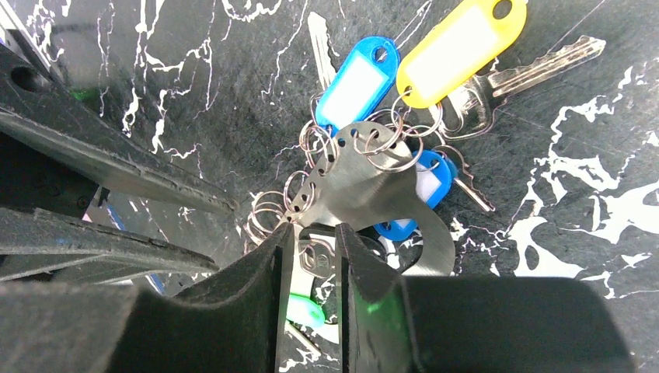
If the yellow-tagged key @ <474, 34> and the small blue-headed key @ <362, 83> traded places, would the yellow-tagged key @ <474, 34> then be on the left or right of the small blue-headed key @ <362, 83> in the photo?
Left
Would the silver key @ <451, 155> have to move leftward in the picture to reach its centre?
Yes
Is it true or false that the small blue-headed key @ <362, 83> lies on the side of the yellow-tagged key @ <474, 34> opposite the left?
False
